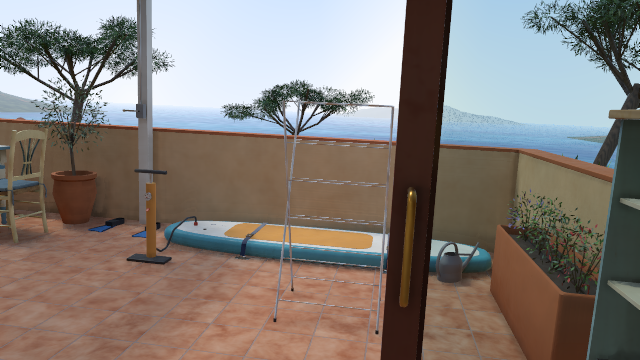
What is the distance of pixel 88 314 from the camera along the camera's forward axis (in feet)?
8.87

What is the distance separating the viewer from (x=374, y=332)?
2.65m

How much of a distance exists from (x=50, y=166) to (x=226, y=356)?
3.71 meters

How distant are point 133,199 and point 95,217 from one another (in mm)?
483

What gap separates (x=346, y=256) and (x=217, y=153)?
177.4cm

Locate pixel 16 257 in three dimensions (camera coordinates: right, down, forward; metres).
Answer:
(-2.364, 0.604, 3.592)

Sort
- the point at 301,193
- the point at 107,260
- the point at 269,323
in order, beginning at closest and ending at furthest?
the point at 269,323
the point at 107,260
the point at 301,193

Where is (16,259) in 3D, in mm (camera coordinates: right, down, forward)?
(-2335, 612, 3548)

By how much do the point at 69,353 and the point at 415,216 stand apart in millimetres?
2220

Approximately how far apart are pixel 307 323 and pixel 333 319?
170 millimetres

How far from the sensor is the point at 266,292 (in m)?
3.15

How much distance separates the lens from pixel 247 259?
3.79 metres

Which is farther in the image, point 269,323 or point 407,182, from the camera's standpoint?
point 269,323

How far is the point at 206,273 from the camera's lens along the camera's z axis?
11.314 ft

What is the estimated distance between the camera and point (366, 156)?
4.39m

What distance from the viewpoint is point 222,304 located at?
292.8 cm

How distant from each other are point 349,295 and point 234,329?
2.908 ft

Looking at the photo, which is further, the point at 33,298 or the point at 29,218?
the point at 29,218

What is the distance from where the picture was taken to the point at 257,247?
3.83 m

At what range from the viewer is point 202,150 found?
464.2 cm

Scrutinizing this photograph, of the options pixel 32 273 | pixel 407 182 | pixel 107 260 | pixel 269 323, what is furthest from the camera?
pixel 107 260

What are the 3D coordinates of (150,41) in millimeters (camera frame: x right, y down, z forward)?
(-1663, -1359, 4524)

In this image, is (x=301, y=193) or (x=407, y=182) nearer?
(x=407, y=182)
